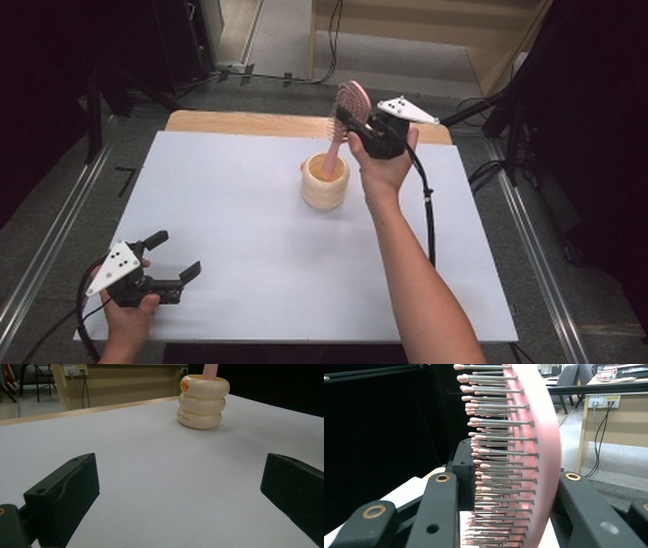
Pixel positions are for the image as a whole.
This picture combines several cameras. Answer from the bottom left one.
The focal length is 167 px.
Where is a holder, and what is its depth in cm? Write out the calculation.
Position in the image: (202, 402)
Endpoints: (199, 429), (205, 379)
Size in the image = sqrt((205 - 199)**2 + (429 - 379)**2) = 50 px
Physical size ~ 9.6 cm
Depth = focal length * physical size / size in the image = 167 * 9.6 / 50 = 32.1 cm
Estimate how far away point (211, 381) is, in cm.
31.2
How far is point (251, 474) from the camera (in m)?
0.24
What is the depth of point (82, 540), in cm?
14.7
